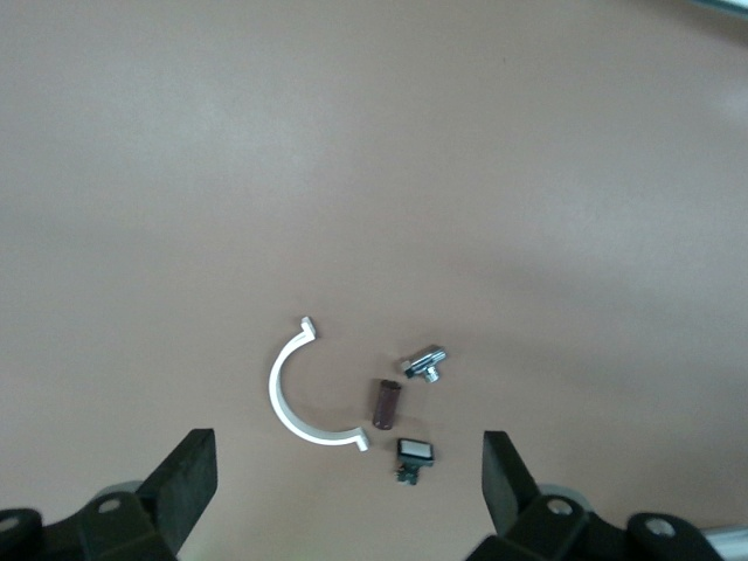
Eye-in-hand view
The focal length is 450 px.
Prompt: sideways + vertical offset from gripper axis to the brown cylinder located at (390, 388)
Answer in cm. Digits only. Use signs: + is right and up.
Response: 2.7, -11.2

